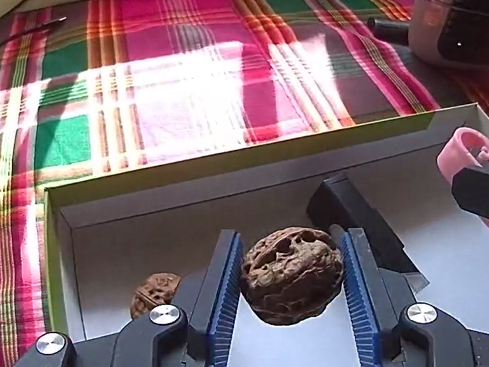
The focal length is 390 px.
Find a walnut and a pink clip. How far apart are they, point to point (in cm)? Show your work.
Walnut: at (292, 271), depth ≈ 10.2 cm
Pink clip: at (470, 147), depth ≈ 15.4 cm
Offset across the image ≈ 8.4 cm
Depth offset = 15.4 − 10.2 = 5.2 cm
Total distance = √(offset across the image² + depth offset²) = √(8.4² + 5.2²) = 9.9 cm
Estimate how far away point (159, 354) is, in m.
0.067
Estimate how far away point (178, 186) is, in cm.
17.3
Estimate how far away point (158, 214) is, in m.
0.178
